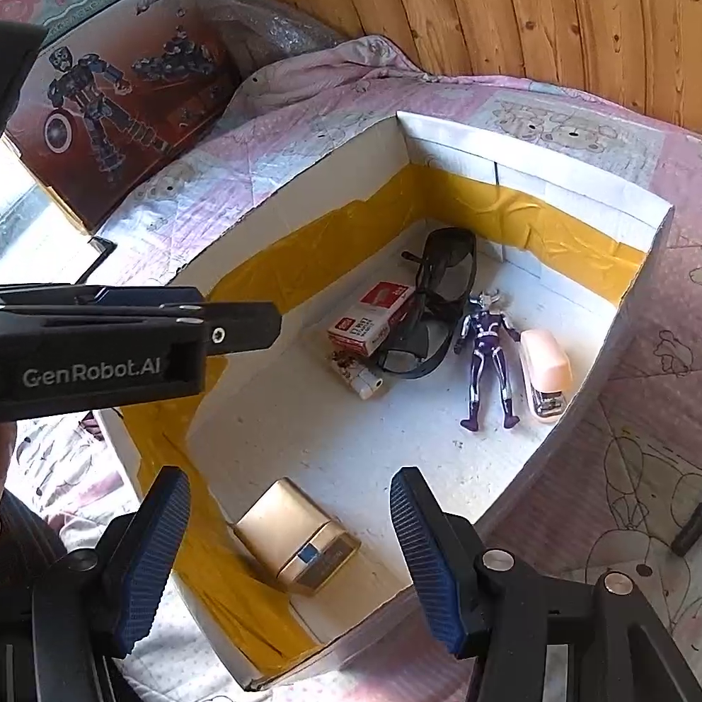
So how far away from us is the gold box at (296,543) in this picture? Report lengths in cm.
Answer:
21.7
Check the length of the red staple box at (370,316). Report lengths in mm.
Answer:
75
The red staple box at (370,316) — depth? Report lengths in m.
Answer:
0.313
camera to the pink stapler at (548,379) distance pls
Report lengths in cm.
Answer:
21.9
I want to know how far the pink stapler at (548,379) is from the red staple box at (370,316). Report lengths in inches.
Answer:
5.4
